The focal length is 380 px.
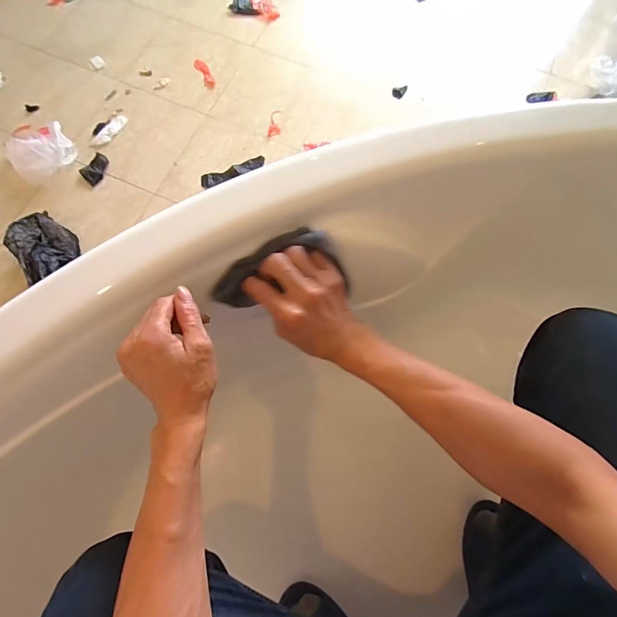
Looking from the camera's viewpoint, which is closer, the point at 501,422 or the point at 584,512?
the point at 584,512

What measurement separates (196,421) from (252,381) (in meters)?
0.38

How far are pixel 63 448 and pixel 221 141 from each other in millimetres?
869

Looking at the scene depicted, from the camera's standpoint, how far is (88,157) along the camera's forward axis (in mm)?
1037

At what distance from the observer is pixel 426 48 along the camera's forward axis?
117.2 centimetres

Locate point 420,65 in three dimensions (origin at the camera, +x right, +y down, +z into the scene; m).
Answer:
(0.345, -0.746, 1.151)

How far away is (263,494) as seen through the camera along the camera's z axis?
67.1 centimetres

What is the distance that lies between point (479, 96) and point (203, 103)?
808 mm

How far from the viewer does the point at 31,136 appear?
1.00 meters

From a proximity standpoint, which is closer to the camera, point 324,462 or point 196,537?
point 196,537

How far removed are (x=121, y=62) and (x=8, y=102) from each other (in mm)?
342

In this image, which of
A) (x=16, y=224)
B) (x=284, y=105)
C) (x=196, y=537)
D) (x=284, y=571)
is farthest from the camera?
(x=284, y=105)

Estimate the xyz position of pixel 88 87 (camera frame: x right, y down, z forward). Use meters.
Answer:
(-0.657, -0.658, 1.119)

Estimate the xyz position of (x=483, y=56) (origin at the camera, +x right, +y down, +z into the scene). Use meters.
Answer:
(0.557, -0.803, 1.195)

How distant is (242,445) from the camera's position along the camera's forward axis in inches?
27.19

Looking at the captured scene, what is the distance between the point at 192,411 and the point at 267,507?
41.5cm

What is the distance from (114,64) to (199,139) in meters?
0.40

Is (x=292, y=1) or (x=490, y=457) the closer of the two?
(x=490, y=457)

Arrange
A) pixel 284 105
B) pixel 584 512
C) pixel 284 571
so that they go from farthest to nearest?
1. pixel 284 105
2. pixel 284 571
3. pixel 584 512

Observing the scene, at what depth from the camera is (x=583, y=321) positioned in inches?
17.54

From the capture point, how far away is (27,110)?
3.571 ft

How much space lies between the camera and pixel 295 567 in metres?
0.63

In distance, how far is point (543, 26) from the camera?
4.166 ft
